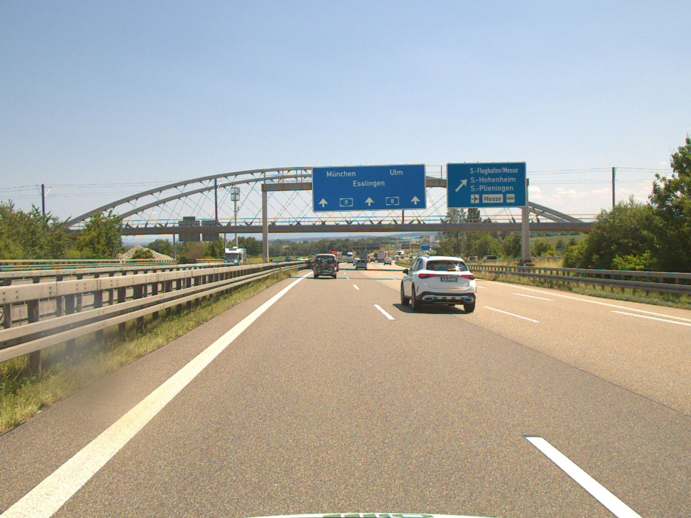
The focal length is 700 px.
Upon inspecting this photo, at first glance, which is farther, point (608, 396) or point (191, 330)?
point (191, 330)

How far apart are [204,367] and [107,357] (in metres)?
2.00

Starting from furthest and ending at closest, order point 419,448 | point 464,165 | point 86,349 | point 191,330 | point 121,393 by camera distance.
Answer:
point 464,165 → point 191,330 → point 86,349 → point 121,393 → point 419,448

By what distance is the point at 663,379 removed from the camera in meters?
9.48

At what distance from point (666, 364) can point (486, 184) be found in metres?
47.1

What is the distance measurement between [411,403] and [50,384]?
14.6ft

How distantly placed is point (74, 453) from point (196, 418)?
4.60ft

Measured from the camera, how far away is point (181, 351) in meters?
11.6

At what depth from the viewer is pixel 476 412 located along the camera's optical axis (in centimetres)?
729

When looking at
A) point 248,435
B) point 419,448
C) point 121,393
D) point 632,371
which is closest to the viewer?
point 419,448

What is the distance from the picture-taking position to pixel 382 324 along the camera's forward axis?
55.5 ft

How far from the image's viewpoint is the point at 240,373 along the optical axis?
960 centimetres

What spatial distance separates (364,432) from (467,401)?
199 cm

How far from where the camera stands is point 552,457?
5.53 meters

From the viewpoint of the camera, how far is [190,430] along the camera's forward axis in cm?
631

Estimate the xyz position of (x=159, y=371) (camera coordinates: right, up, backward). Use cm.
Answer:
(-257, -148, -961)

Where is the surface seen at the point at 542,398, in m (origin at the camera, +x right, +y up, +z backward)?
(2.26, -1.53, -8.06)

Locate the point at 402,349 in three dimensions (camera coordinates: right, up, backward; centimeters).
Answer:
(100, -151, -1222)

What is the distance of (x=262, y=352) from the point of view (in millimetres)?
11746

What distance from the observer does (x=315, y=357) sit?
11164 millimetres

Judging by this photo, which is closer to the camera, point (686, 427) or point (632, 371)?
point (686, 427)

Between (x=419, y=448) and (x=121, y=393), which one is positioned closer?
(x=419, y=448)

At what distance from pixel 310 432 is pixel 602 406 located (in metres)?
3.50
